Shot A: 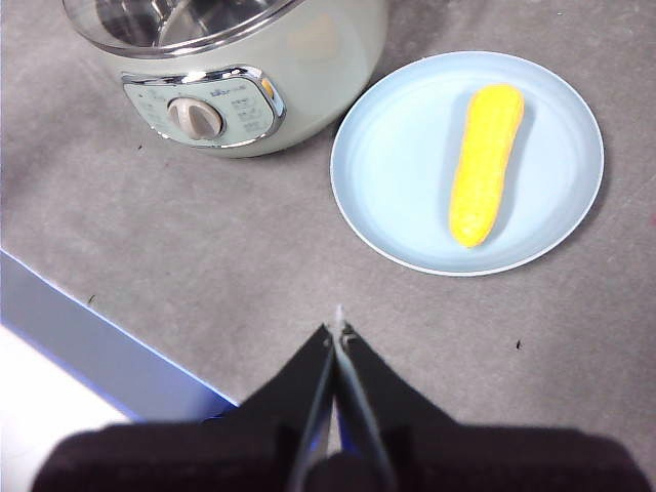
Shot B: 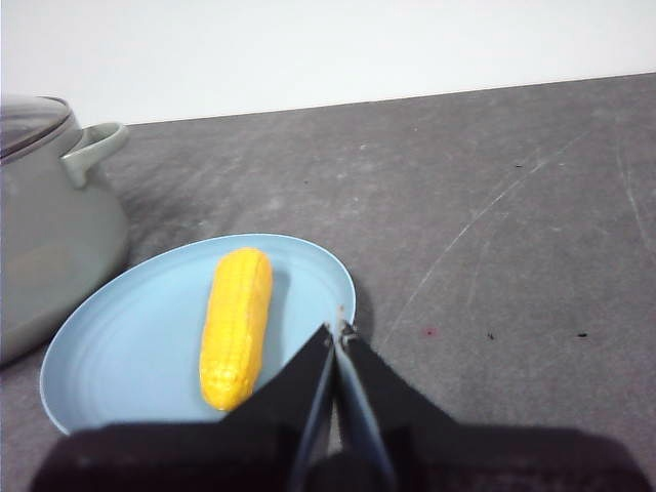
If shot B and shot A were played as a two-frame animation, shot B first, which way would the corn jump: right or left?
Right
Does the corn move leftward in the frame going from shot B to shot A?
No
